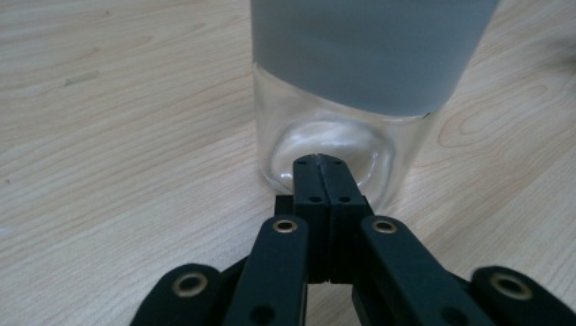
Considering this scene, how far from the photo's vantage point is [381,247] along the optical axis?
6.5 cm

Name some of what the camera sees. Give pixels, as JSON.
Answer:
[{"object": "jar", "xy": [340, 102]}]

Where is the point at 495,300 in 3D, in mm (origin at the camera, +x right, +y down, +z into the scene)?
(37, 25, 52)

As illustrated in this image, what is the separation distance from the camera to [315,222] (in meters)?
0.083

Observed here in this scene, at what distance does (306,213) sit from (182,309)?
1.62 inches

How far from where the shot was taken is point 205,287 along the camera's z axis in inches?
2.21

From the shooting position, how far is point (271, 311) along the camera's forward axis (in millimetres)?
49

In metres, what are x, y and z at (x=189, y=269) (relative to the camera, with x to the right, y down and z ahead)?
(-0.020, 0.022, 0.061)

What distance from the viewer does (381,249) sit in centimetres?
6.5

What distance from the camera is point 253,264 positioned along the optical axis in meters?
0.060

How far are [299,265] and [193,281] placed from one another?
2.2 cm

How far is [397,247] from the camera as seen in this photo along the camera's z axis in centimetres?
6.5

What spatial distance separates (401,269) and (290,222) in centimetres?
2.9

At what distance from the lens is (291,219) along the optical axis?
7.7cm
